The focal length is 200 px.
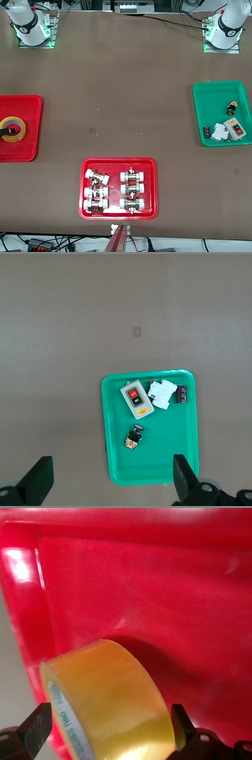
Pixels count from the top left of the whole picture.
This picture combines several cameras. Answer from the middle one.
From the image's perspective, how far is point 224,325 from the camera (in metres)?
0.578

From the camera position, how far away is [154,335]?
58.7cm

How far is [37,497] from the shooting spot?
123 millimetres

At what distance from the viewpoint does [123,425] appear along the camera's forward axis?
609mm

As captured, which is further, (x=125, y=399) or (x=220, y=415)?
(x=220, y=415)

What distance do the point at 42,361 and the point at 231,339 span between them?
55.5 cm

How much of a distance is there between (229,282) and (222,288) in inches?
1.00

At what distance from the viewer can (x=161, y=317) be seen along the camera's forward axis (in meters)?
0.582

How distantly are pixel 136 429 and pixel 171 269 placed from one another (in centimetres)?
46.3

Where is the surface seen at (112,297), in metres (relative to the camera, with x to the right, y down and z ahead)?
(-0.040, -0.236, 0.583)

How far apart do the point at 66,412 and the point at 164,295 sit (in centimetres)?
44.8

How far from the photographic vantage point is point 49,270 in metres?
0.584

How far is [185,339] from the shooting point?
585 mm

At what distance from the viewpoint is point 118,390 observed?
0.599 meters

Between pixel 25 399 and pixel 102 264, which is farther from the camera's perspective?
pixel 25 399

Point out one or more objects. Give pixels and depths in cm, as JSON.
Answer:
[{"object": "green tray", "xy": [167, 453], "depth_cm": 61.1}]

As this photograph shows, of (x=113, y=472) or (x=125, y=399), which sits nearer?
(x=125, y=399)

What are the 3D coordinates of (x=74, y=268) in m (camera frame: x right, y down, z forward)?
(-0.147, -0.318, 0.581)
